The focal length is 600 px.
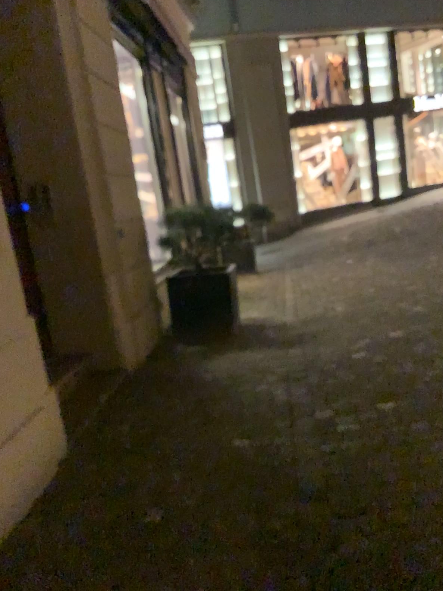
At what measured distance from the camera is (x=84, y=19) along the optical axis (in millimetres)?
4525

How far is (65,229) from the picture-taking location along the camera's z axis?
178 inches

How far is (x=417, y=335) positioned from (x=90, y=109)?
2.96 metres

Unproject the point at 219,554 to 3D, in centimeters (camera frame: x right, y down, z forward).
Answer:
(-1, 93, 216)

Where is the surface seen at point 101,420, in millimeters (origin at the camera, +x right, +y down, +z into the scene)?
(-710, 738, 3593)

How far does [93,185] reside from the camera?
4.57 m

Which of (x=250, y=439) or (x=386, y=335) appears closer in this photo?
(x=250, y=439)

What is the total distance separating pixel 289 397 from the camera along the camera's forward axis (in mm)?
3603

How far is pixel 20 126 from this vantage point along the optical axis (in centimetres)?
442

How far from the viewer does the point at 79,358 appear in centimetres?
459

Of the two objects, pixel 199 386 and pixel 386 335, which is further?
pixel 386 335

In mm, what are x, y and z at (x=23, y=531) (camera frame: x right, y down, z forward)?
(-790, 943, 2421)

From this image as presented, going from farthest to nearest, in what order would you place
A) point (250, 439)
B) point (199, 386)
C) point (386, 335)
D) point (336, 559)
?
1. point (386, 335)
2. point (199, 386)
3. point (250, 439)
4. point (336, 559)

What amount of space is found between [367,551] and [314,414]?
125 centimetres

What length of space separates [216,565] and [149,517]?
443 mm

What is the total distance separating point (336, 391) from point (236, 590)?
1.76 meters

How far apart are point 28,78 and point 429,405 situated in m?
3.47

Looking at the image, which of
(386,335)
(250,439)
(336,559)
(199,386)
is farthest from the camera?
(386,335)

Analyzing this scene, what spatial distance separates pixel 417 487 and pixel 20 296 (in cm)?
195

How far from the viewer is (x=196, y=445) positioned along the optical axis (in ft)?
10.1

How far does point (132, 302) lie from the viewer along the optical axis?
4.93 m

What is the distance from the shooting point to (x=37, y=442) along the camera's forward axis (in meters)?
2.82
